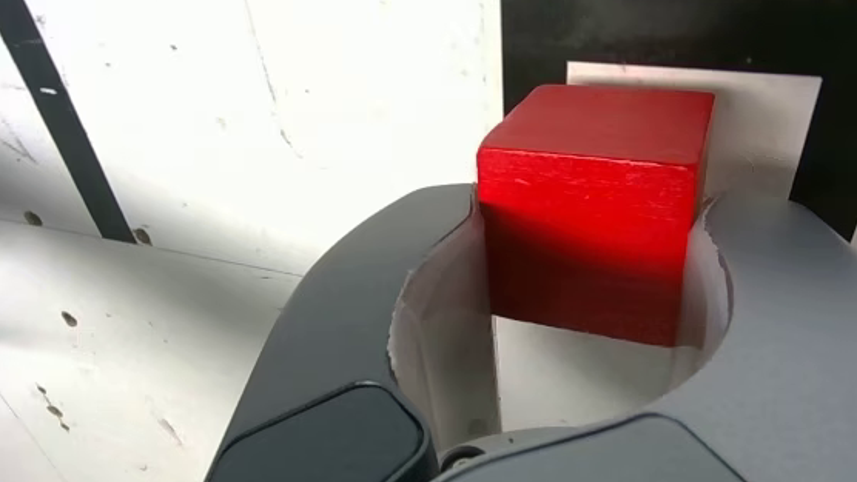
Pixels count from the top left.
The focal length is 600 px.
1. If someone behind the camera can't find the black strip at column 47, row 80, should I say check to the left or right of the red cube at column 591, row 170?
left
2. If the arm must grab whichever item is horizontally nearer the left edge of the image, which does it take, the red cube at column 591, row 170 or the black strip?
the black strip
